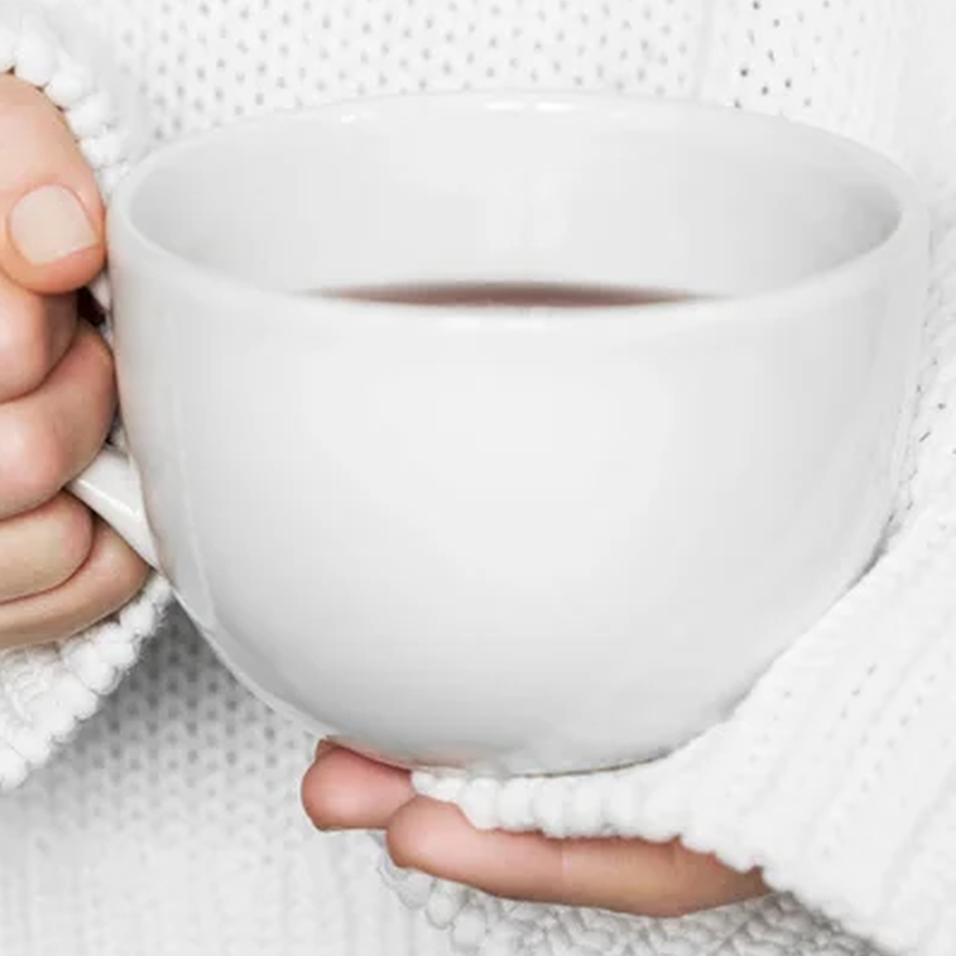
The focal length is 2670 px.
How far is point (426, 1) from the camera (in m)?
0.553
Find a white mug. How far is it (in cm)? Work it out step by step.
Location: (498, 426)
Opposite edges: (80, 484), (909, 383)
Size in pixels = √((909 - 80)² + (484 - 383)²) = 835 px
Real size ≈ 12.6 cm
Distance = focal length · real size / size in pixels = 2670 · 12.6 / 835 = 40.3 cm
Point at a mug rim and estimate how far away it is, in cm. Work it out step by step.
Location: (503, 313)
Opposite edges: (106, 219), (928, 212)
Size in pixels = √((928 - 106)² + (219 - 212)²) = 822 px
Real size ≈ 12.7 cm
Distance = focal length · real size / size in pixels = 2670 · 12.7 / 822 = 41.3 cm
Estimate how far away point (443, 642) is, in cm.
40.1
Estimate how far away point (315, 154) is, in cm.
46.6
